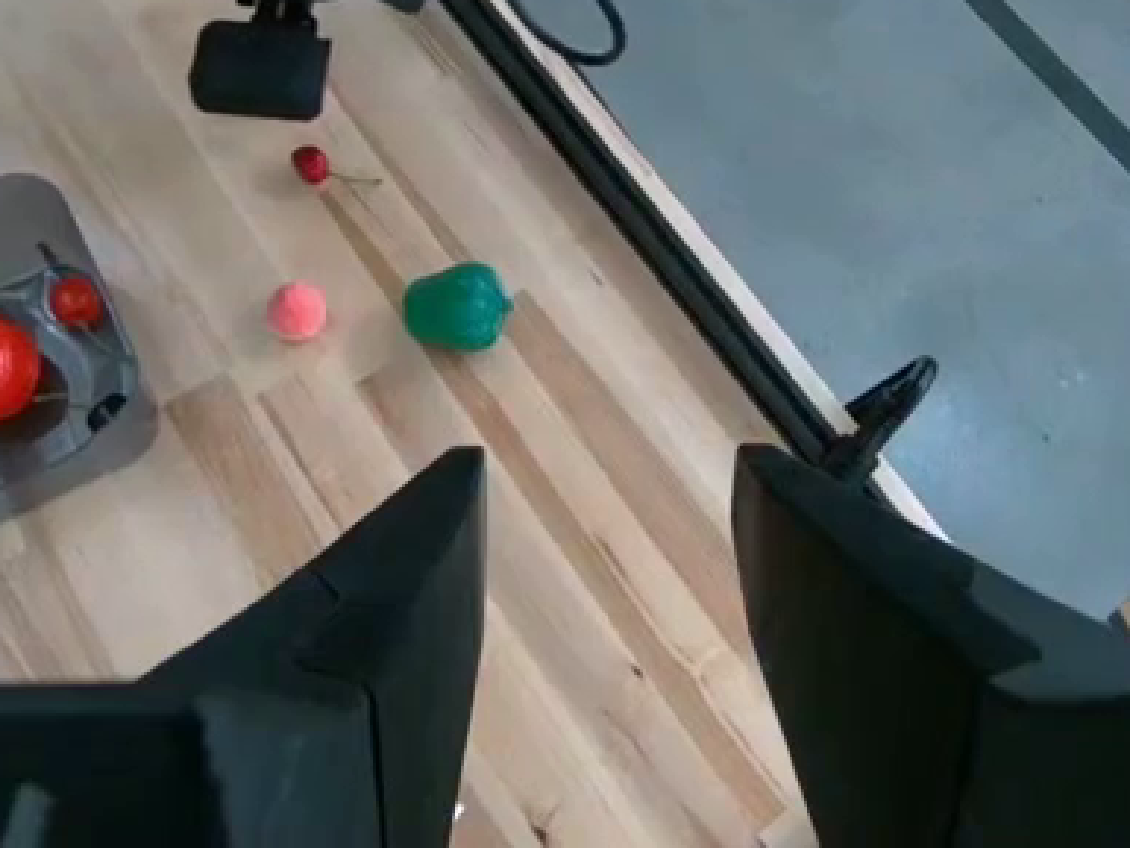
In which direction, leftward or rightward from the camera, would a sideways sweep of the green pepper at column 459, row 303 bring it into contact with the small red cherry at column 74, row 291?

Leftward

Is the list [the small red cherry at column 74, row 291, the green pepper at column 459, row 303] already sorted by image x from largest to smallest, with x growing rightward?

No

